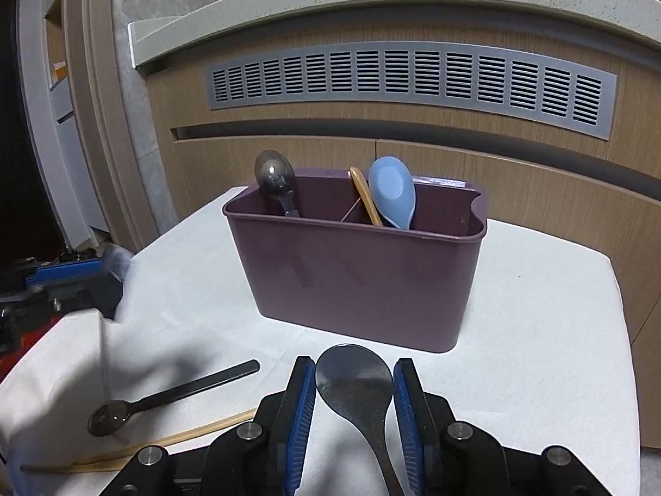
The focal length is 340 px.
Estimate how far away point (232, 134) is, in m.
0.509
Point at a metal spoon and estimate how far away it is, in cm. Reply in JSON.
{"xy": [351, 379], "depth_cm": 12.1}
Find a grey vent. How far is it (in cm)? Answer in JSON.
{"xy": [479, 78], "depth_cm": 30.4}
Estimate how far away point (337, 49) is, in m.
0.350
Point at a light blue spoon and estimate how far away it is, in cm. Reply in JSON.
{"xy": [391, 183], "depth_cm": 24.2}
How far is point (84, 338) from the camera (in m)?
0.273
